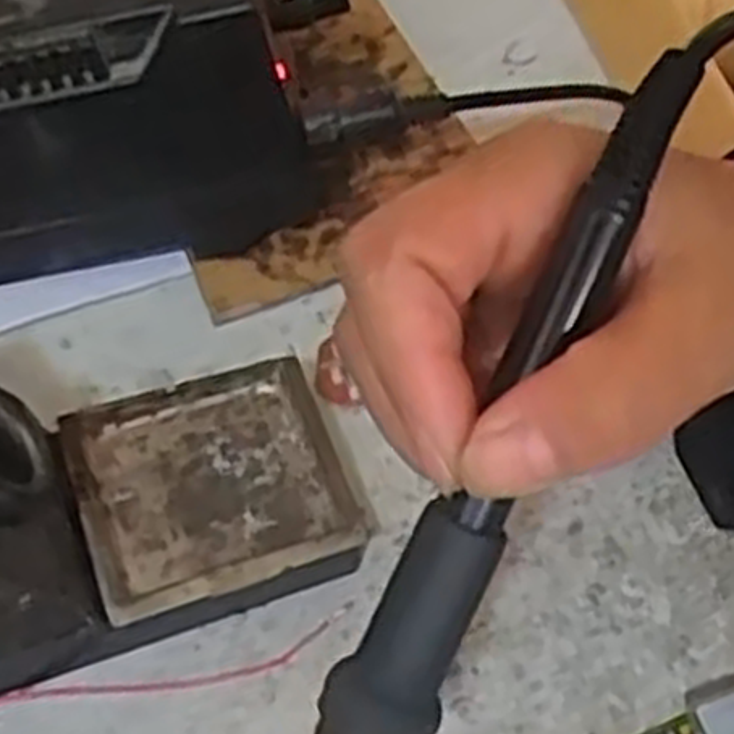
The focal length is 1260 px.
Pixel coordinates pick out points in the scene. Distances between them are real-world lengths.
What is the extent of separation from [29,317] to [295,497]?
116mm

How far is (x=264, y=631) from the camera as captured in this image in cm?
33.6

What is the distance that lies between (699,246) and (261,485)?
16.2 centimetres

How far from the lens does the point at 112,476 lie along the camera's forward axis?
35.8 centimetres

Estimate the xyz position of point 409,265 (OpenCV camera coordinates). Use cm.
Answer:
(0.8, -1.7, 22.2)

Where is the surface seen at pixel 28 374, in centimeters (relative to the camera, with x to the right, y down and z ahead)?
(-10.2, 0.3, 39.8)

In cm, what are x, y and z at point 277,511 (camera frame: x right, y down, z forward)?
(-2.4, 4.0, 34.9)

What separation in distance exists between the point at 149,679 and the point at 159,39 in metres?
0.174

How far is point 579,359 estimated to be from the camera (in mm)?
218

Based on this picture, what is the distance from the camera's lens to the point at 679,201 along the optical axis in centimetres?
23.5

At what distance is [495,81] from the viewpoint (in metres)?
0.479

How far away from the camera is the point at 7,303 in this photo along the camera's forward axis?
1.358ft

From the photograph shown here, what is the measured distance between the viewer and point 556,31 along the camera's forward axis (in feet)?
1.597

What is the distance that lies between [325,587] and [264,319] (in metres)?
0.102

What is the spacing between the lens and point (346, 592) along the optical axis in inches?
13.32

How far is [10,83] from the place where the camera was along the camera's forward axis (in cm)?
37.0

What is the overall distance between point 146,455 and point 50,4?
0.128m

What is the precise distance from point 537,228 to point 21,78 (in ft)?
0.647
